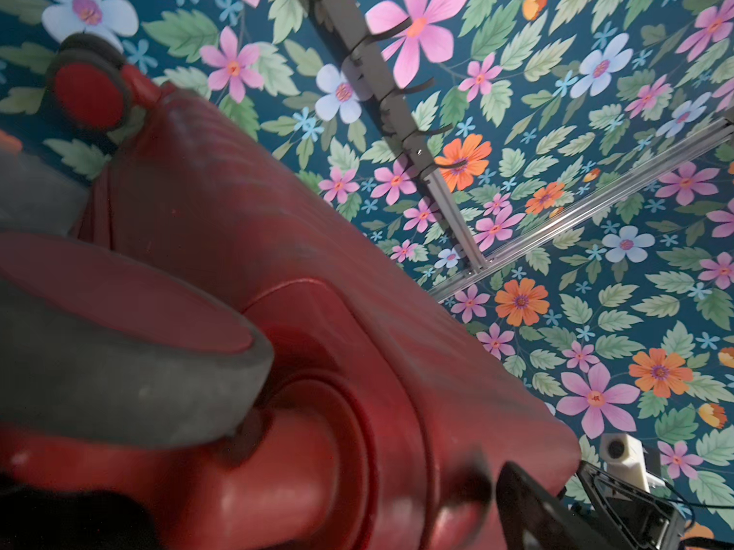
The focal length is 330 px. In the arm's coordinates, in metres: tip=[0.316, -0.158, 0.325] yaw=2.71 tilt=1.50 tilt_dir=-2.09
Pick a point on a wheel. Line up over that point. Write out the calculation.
Wheel: pixel (89, 88)
Where the gripper would land: (336, 484)
Error right in the image ≈ -0.198 m
Error up in the image ≈ 0.293 m
Image right, in the arm's axes = (cos(yaw), sin(yaw)) = (cos(2.71), sin(2.71)) = (-0.908, 0.418)
Image up, in the arm's axes = (-sin(yaw), cos(yaw)) = (-0.418, -0.908)
Move = error right * image right + error up * image up = -0.198 * (-0.908, 0.418) + 0.293 * (-0.418, -0.908) = (0.057, -0.349) m
Goal = tip + move = (0.316, -0.158) + (0.057, -0.349) = (0.373, -0.507) m
Length of the move = sqrt(0.057^2 + (-0.349)^2) = 0.354 m
Already lined up (within 0.02 m)? 0.354 >= 0.02, so no
